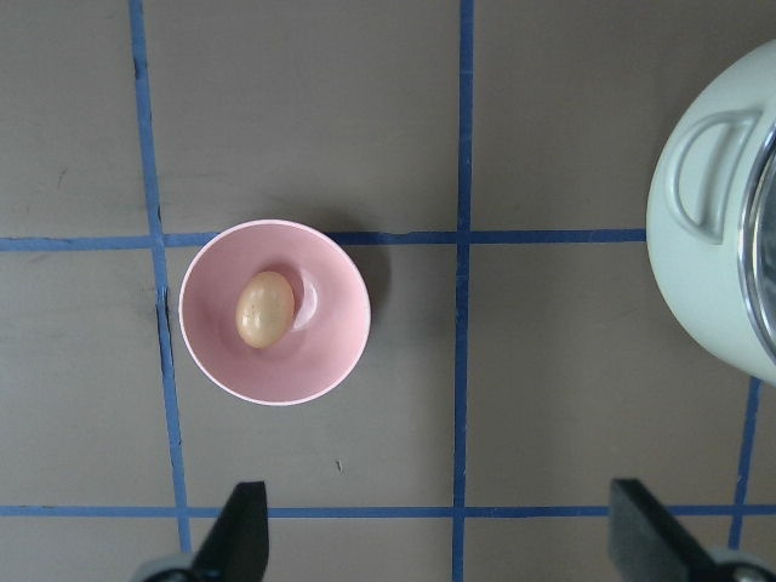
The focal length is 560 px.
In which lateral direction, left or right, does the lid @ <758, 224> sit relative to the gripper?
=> right
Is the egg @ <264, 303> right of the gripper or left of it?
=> left
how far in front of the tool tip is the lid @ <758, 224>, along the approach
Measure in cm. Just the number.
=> 15.5
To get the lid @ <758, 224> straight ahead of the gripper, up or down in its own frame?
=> up
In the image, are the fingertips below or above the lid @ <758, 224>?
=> below
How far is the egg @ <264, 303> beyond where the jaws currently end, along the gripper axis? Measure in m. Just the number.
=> 0.259
